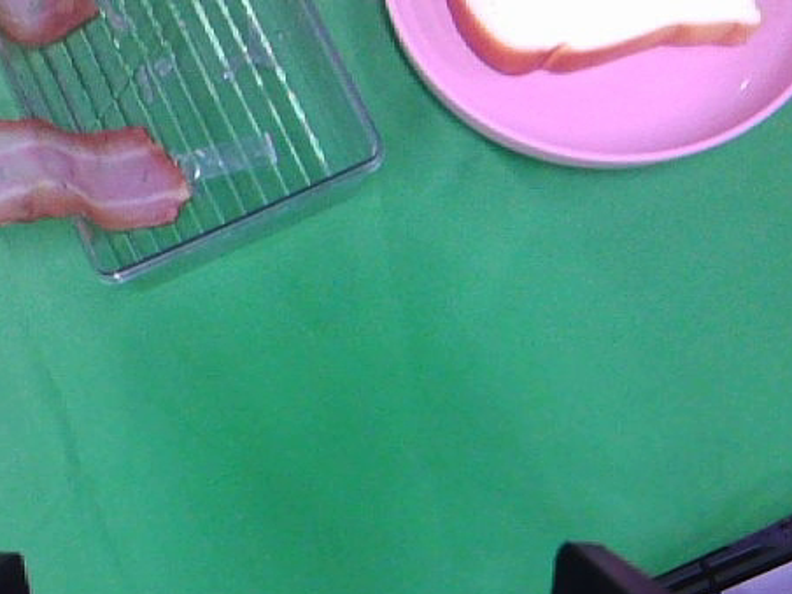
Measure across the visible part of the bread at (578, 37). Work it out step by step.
Real size ≈ 13.1 cm
Opposite edges: (463, 37), (747, 37)
Size in the image = 747 - 463 = 284 px
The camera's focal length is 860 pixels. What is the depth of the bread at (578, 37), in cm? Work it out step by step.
Depth = focal length * real size / size in the image = 860 * 13.1 / 284 = 39.7 cm
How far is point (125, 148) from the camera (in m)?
0.406
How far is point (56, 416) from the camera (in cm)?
39.7
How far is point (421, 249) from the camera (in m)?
0.406
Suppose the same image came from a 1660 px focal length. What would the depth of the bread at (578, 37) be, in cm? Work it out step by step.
Depth = focal length * real size / size in the image = 1660 * 13.1 / 284 = 76.6 cm
